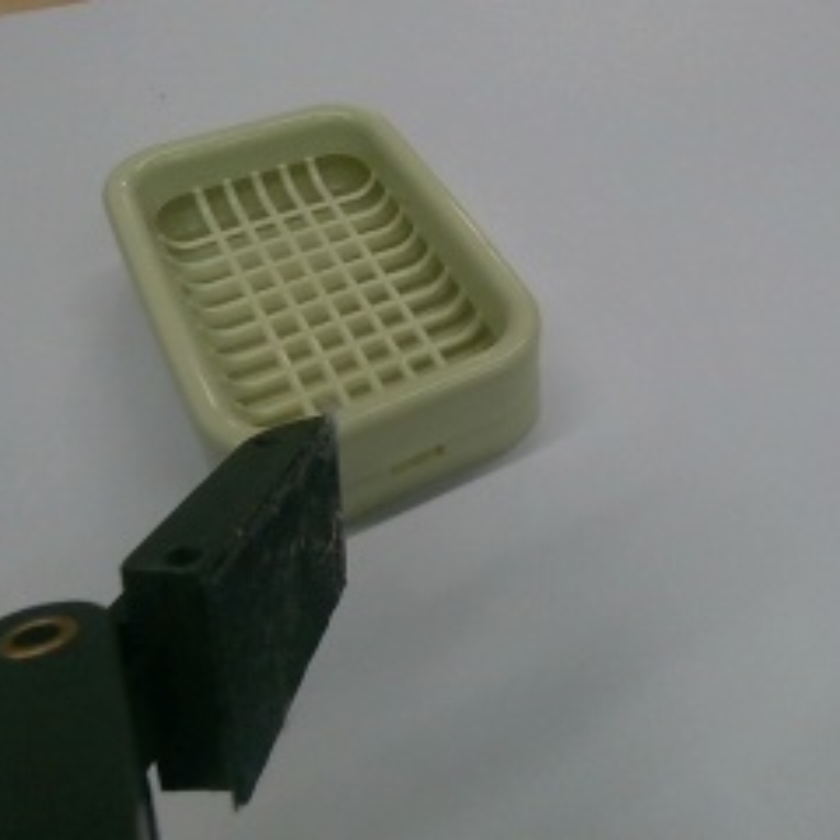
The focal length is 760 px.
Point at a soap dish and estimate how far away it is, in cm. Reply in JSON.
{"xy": [337, 306], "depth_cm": 20.9}
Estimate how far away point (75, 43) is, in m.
0.31
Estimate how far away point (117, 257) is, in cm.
23.8
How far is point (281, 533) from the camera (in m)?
0.08
